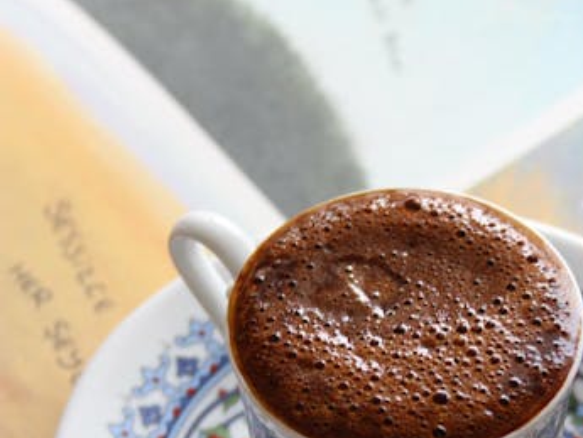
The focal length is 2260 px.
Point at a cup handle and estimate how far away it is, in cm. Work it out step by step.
Pixel: (203, 264)
Edge pixels: (201, 213), (227, 339)
Size in the image = sqrt((227 - 201)^2 + (339 - 213)^2) = 129 px
Actual size ≈ 2.4 cm
Distance from the camera = focal length * actual size / size in the image = 2260 * 2.4 / 129 = 42.0 cm
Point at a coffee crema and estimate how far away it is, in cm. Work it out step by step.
Pixel: (404, 325)
Edge pixels: (228, 318), (580, 322)
Size in the image = sqrt((580 - 228)^2 + (322 - 318)^2) = 352 px
Actual size ≈ 6.0 cm
Distance from the camera = focal length * actual size / size in the image = 2260 * 6.0 / 352 = 38.5 cm
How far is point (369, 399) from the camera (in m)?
0.379
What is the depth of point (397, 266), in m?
0.395
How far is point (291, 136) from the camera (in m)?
0.504
